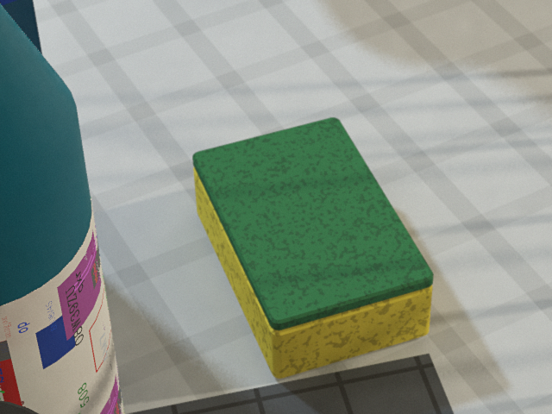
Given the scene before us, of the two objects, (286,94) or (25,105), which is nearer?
(25,105)

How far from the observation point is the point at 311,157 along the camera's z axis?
1.997ft

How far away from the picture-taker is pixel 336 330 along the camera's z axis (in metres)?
0.558

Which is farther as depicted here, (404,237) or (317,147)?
(317,147)

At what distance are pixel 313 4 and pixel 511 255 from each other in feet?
0.665

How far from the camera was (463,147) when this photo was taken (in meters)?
0.665

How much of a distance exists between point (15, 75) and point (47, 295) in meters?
0.069

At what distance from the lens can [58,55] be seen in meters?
0.722

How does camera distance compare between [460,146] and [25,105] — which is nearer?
[25,105]

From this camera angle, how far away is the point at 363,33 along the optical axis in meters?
0.730

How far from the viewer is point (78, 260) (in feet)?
1.358

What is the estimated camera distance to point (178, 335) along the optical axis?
0.586m

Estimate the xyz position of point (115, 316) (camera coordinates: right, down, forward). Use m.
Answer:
(-0.067, 0.046, 0.594)

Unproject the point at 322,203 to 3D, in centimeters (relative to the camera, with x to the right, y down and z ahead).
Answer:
(1.9, -0.2, 58.8)

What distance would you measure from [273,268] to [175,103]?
0.520ft

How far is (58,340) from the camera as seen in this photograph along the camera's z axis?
42.1cm

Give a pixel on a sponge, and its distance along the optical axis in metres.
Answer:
(311, 247), 0.570 metres

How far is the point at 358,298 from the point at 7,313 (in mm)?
185
